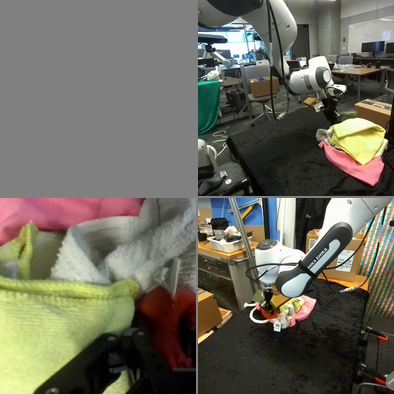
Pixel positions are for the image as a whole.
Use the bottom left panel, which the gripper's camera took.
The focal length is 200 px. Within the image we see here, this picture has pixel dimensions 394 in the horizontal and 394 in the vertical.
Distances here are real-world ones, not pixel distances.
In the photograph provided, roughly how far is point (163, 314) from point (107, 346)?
4.7cm

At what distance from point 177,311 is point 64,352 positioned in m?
0.080

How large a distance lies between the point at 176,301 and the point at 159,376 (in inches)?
2.76

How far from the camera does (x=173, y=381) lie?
74mm

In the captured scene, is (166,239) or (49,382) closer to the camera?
(49,382)

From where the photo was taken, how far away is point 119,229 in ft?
0.490

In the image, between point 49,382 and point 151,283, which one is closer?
point 49,382

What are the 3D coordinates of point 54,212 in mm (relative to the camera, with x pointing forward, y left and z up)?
(158, 32, 63)

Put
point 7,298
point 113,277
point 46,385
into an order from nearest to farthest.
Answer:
point 46,385
point 7,298
point 113,277

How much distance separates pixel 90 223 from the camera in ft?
0.502

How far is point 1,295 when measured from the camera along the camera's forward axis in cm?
11.2

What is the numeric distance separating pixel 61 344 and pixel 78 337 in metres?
0.010

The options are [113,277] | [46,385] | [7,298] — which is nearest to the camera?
[46,385]

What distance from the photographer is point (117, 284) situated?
4.99 inches

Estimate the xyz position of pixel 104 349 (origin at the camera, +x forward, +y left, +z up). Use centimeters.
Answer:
(10.8, -0.3, -2.9)

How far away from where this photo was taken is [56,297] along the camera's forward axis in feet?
0.386

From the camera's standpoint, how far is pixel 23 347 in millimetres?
120

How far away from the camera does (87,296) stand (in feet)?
0.401

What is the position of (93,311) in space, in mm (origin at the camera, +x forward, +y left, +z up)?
(121, 2, -9)

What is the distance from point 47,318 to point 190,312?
0.095m

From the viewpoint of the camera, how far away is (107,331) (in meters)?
0.128

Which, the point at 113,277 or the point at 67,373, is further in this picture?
the point at 113,277

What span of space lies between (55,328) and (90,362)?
0.103 feet
